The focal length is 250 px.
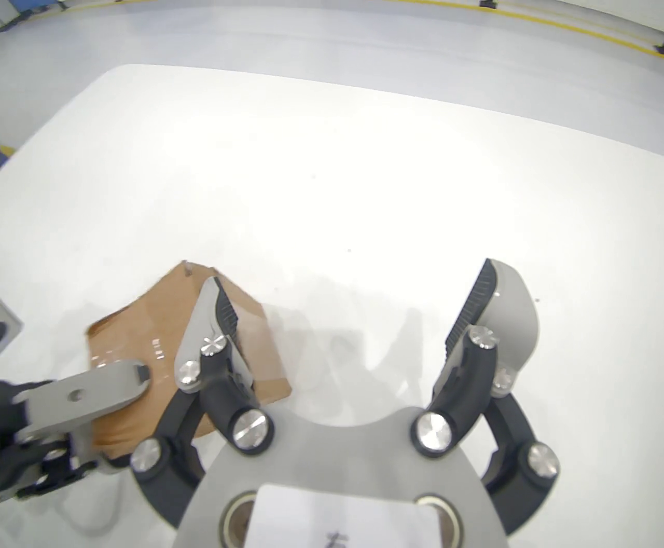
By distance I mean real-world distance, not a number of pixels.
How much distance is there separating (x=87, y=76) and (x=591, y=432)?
3349 millimetres

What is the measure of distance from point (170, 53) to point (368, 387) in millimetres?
2823

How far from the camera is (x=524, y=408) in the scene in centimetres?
17.9

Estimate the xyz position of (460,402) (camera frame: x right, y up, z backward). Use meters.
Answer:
(0.031, -0.035, -0.061)

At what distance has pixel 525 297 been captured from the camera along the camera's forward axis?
76 millimetres

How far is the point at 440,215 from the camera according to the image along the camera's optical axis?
0.258 m

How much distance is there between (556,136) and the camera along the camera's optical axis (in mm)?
304

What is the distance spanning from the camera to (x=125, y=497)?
16.2cm

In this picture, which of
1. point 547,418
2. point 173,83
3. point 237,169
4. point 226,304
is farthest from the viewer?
point 173,83

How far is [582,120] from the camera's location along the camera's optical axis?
1.284 m

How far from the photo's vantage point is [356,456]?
0.175 ft

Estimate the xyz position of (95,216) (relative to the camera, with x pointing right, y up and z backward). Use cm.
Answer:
(-29.2, 5.3, -27.9)

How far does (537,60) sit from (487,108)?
69.4cm

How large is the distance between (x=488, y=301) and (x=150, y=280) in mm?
284

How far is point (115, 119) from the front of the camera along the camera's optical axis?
0.367 m

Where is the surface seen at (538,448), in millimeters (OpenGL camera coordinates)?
(55, -51, -63)

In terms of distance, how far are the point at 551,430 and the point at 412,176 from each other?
0.846 feet

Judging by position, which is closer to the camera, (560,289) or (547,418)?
(547,418)

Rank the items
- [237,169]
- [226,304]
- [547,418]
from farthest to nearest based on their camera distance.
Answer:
[237,169] → [547,418] → [226,304]

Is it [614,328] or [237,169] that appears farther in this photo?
[237,169]

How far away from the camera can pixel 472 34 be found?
5.587ft

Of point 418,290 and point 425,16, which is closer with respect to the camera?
point 418,290

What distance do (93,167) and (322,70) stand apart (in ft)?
5.626
